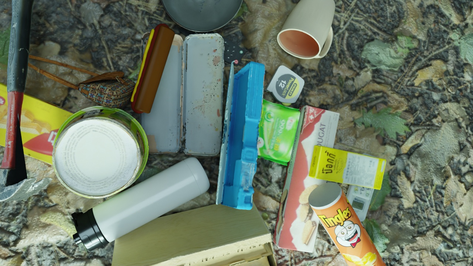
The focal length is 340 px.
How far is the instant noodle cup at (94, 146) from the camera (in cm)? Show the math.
Endpoints: (52, 152), (148, 152)
True size ≈ 14.8 cm
Size in pixels = 148 - 52 = 96 px
Distance from the camera = focal length · true size / size in pixels = 340 · 14.8 / 96 = 52.4 cm
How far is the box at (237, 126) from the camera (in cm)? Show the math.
Endpoints: (250, 61), (236, 208)
True size ≈ 25.4 cm
Size in pixels = √((250 - 236)² + (208 - 61)²) = 148 px
Distance from the camera = focal length · true size / size in pixels = 340 · 25.4 / 148 = 58.4 cm
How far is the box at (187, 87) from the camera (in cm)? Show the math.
Endpoints: (192, 34), (188, 154)
True size ≈ 21.5 cm
Size in pixels = √((192 - 188)² + (154 - 34)²) = 120 px
Distance from the camera = focal length · true size / size in pixels = 340 · 21.5 / 120 = 60.9 cm
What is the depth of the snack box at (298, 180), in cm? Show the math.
Endpoints: (320, 108), (292, 250)
True size ≈ 27.7 cm
Size in pixels = √((320 - 292)² + (250 - 108)²) = 145 px
Distance from the camera = focal length · true size / size in pixels = 340 · 27.7 / 145 = 65.0 cm
